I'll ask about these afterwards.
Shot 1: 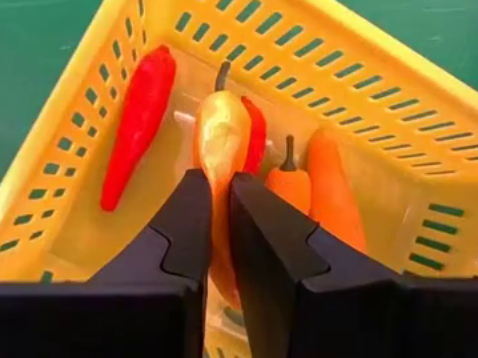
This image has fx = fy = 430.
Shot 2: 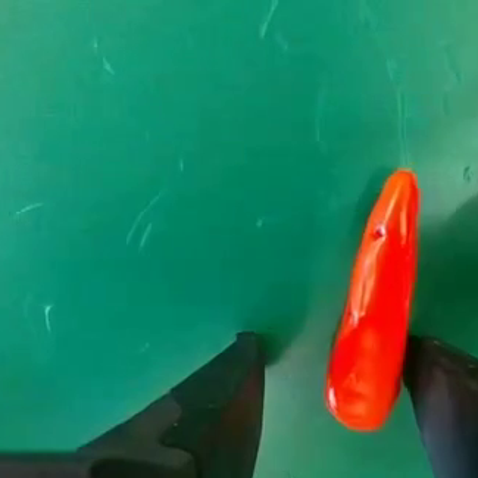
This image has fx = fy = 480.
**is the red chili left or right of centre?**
right

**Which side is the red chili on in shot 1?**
left

